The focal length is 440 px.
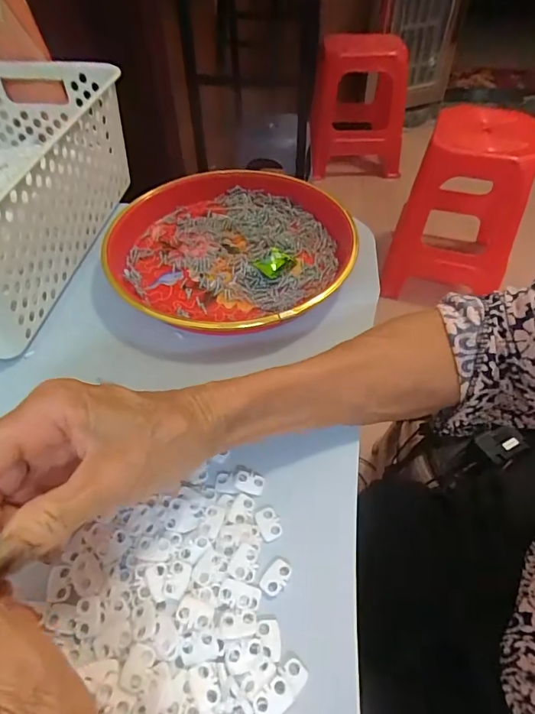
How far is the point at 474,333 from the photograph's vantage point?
283mm

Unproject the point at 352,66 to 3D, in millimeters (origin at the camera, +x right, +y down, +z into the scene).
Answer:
(378, -1286, 1951)

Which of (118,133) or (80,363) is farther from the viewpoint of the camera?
(118,133)

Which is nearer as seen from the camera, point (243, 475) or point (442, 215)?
point (243, 475)

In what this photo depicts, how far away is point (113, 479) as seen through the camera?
7.59 inches

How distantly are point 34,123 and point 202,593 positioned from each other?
20.31 inches

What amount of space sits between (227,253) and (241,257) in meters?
0.02

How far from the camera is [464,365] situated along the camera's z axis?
284 mm

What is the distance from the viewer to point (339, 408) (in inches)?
10.67

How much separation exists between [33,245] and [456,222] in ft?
5.61

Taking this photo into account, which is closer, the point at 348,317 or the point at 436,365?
the point at 436,365

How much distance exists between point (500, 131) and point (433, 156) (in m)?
0.26

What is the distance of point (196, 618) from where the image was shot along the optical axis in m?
0.22

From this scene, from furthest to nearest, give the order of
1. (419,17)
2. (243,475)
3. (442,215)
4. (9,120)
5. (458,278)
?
(419,17) → (442,215) → (458,278) → (9,120) → (243,475)

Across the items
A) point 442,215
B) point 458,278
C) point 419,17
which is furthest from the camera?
point 419,17

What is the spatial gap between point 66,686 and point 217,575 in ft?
0.33

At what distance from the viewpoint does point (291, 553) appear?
0.25m

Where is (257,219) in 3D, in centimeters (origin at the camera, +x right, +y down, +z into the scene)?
(-1.0, -14.0, 44.7)

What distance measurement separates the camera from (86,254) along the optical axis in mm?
418

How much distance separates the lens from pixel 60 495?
0.19 meters

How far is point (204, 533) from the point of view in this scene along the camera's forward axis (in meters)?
0.25

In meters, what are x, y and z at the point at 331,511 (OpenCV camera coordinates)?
(0.038, 0.092, 0.264)

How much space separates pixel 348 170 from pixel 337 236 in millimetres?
2250
